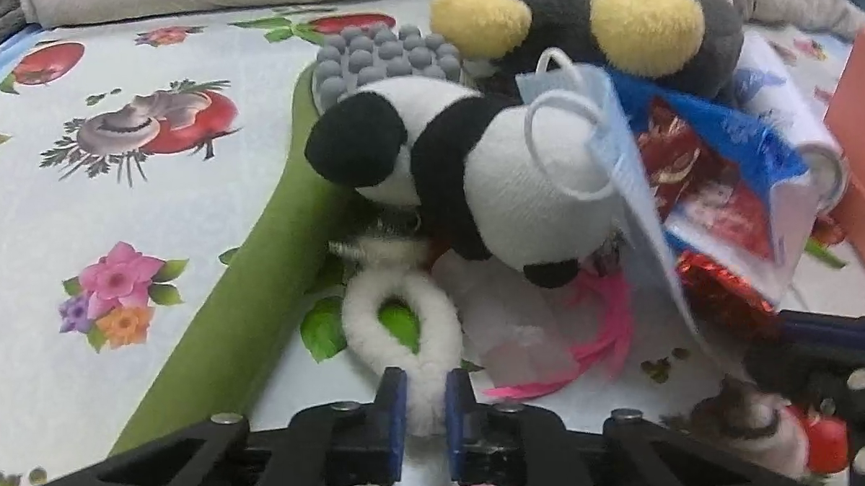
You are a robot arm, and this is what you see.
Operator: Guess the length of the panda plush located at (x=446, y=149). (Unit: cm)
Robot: 10.2 centimetres
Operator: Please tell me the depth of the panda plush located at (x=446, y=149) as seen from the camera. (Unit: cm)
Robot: 18.2 centimetres
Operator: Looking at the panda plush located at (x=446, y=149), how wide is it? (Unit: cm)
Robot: 5.2 centimetres
